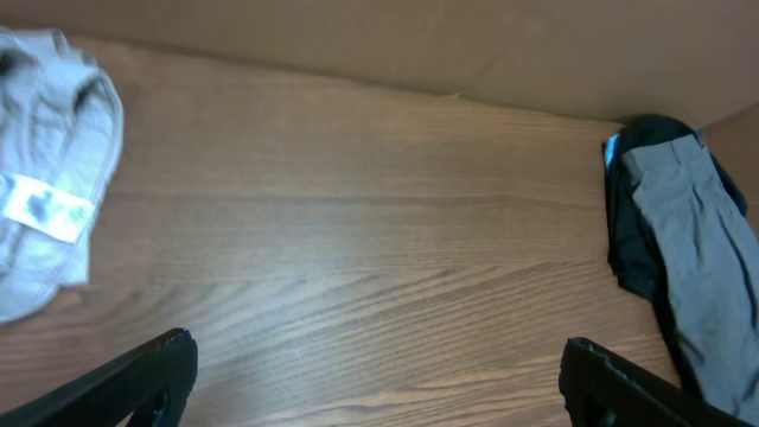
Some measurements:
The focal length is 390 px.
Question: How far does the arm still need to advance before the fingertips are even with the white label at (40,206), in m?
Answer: 0.196 meters

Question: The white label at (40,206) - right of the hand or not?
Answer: No

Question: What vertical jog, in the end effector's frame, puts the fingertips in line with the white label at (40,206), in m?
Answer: 0.052 meters down

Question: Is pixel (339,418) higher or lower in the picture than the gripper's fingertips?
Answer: Lower

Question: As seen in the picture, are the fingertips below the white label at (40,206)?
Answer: Yes

